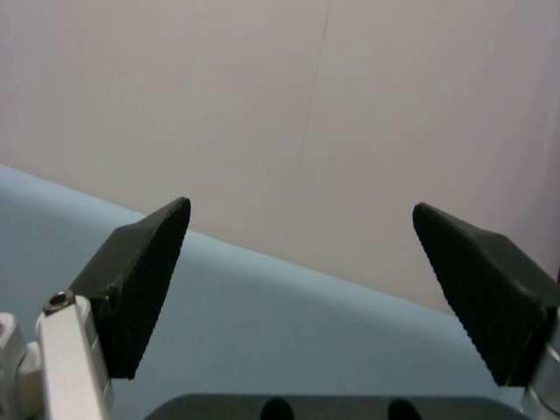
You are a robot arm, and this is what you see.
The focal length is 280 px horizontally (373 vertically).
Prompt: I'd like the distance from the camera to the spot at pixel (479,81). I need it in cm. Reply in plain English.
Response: The image puts the spot at pixel (479,81) at a depth of 77.2cm.

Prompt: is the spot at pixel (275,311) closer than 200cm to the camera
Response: yes

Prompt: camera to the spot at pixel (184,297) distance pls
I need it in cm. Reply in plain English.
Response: Measured from the camera, the spot at pixel (184,297) is 66.4cm away.

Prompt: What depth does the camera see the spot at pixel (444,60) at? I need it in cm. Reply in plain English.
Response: Looking through the camera, the spot at pixel (444,60) is about 76.3cm away.

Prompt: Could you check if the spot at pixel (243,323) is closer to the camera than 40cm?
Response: no

